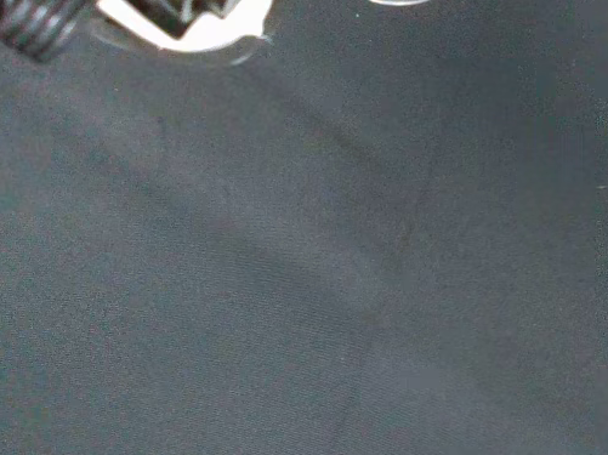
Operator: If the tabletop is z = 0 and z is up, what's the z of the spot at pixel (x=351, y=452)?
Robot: 0.0 centimeters.
